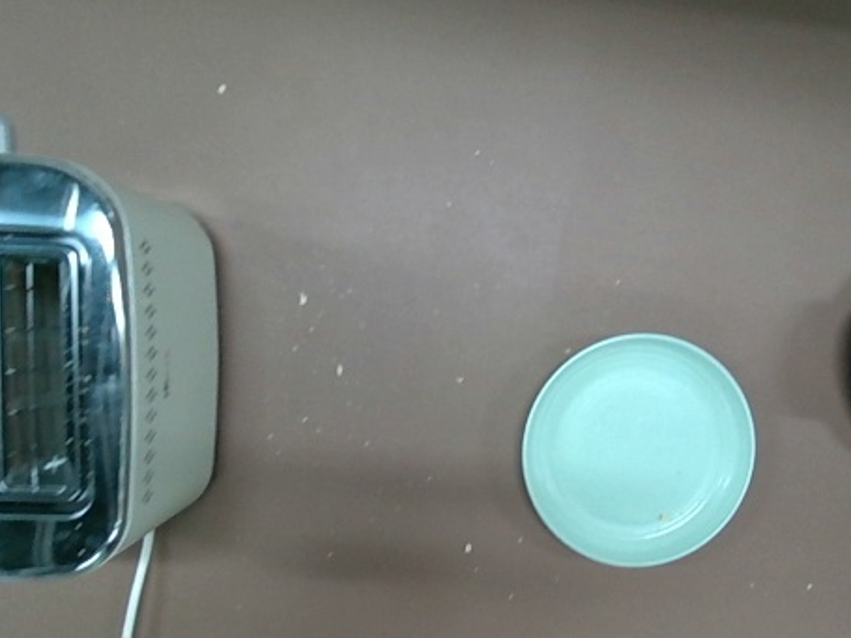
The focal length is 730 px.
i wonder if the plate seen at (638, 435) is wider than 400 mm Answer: no
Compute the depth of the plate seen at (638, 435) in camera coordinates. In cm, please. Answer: 62.0 cm
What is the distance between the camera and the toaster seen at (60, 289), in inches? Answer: 17.5 in
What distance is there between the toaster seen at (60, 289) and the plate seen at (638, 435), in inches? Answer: 17.2 in
